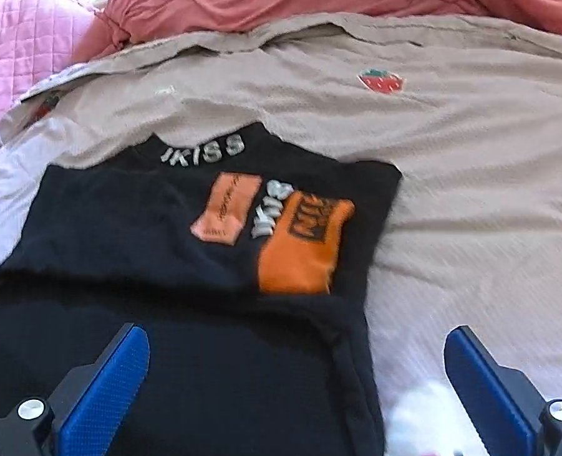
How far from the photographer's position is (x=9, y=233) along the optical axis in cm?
39.1

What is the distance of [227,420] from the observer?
20.3 centimetres

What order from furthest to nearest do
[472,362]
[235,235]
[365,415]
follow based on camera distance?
[235,235], [365,415], [472,362]

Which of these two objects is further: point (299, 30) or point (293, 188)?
point (299, 30)

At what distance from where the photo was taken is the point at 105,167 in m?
0.42

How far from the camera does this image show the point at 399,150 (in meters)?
0.36

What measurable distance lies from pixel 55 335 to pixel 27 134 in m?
0.44

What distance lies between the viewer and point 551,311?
0.22m

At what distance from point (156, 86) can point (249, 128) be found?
0.810 ft

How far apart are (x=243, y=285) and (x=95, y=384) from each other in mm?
179

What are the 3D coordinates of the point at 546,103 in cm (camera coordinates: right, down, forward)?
(31.8, -15.0, 36.2)

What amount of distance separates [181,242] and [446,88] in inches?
13.60

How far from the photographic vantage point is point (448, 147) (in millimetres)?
346

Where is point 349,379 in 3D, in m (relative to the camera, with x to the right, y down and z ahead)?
(0.040, 0.089, 0.210)

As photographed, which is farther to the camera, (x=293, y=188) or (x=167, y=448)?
(x=293, y=188)

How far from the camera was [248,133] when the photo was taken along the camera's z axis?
0.39 metres

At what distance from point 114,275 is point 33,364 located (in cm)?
10.2

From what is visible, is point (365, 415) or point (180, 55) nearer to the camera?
point (365, 415)

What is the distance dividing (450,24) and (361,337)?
0.48 m

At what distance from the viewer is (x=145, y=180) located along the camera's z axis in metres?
0.36

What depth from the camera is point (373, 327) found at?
243 millimetres

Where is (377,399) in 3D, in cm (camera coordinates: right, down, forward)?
(5.4, 9.8, 19.9)

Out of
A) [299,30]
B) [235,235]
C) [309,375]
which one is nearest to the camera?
[309,375]
